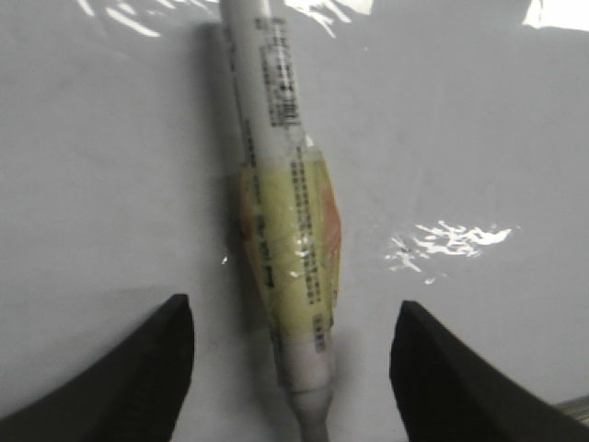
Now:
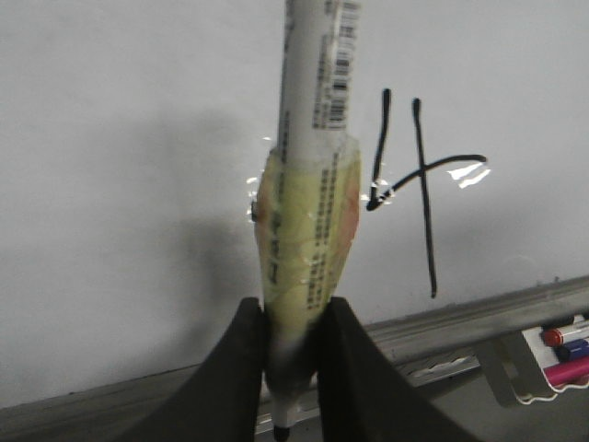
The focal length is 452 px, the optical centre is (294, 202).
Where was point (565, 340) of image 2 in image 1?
out of view
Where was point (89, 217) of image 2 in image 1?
[85, 300]
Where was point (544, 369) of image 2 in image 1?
out of view
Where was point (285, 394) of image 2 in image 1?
moved
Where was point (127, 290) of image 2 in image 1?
hidden
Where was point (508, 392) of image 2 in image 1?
out of view
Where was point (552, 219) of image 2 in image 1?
out of view
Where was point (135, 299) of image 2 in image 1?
hidden
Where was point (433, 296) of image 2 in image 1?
hidden
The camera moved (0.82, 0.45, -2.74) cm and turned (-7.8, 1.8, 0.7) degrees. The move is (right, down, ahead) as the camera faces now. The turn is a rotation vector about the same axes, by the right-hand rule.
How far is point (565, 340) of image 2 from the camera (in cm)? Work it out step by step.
In image 1: out of view, so can't triangulate
Depth by eye: about 43.7 cm
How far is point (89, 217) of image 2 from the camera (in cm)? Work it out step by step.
In image 1: (85, 300)
Lens distortion: small
With the camera's turn undone = (85, 300) rotated by (7.8, -1.8, -0.7) degrees = (73, 241)
Parallax in y = 241 - 217 = 24 px
Pixels from centre = 241 - 202 = 39 px
Depth = (focal length * move down - pixels from centre * move ahead) / parallax = (452 * 0.45 - 39 * (-2.74)) / 24 = (203.4 - (-106.86)) / 24 = 310.26 / 24 = 12.9 cm
